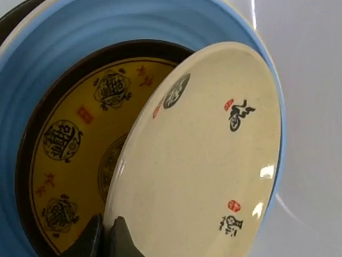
Is the cream plate at (204, 170) within 0.03 metres of the gripper's line of approach?
A. Yes
B. No
Answer: B.
How far in front of the end effector tip, along its axis, is the dark gold-patterned plate at (73, 156)?
A. 0.048 metres
B. 0.088 metres
Answer: A.
Please report the distance between the lens and the cream plate at (204, 170).
A. 0.200 metres
B. 0.378 metres
C. 1.346 metres
D. 0.713 metres
Answer: A.
Can you confirm the jaws are lined up with the blue plate at (5, 143) to within 0.038 metres?
A. No
B. Yes
Answer: A.
How far must the jaws travel forward to reach the level of the blue plate at (5, 143)?
A. 0.039 metres
B. 0.387 metres
C. 0.084 metres
D. 0.180 metres
Answer: A.
For the dark gold-patterned plate at (73, 156), what's the left/right correction for the gripper?
A. right by 0.022 metres
B. left by 0.022 metres
Answer: B.
